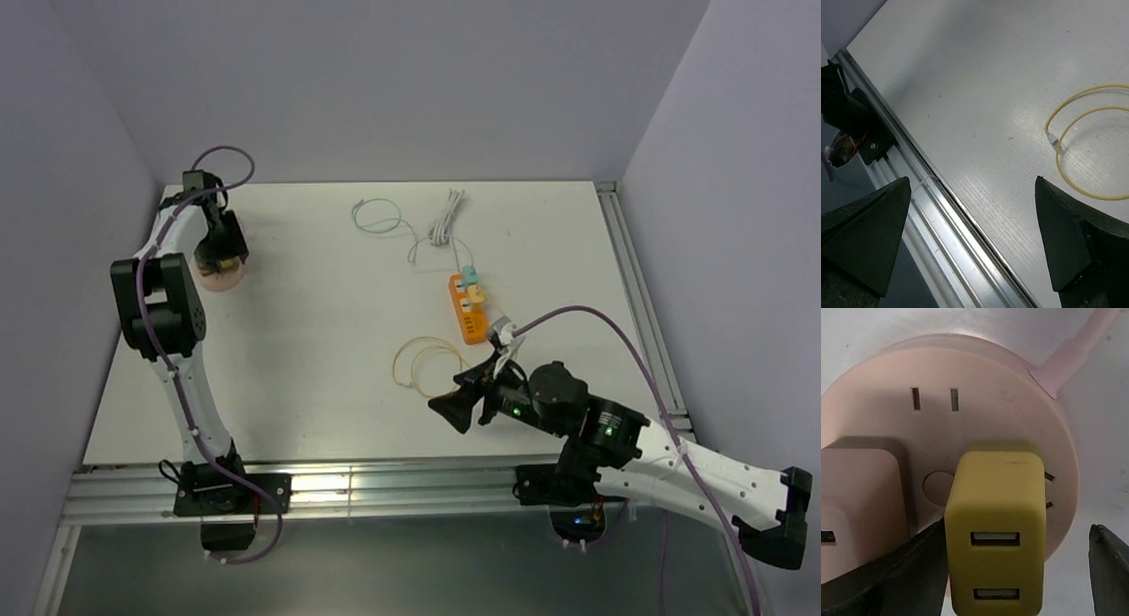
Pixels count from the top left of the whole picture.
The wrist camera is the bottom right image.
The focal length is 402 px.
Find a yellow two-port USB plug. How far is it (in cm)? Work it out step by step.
Position in the image: (995, 534)
Edges: (946, 531), (1045, 531)
Size in pixels = 1045 - 946 = 99 px
True size ≈ 2.7 cm
Distance = focal length * true size / size in pixels = 402 * 2.7 / 99 = 11.0 cm
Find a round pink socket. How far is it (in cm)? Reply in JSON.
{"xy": [986, 368], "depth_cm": 12.7}
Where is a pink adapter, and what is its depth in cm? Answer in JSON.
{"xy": [832, 512], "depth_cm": 10.5}
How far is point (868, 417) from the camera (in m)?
0.133
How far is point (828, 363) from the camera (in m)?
0.151
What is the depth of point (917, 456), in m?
0.139
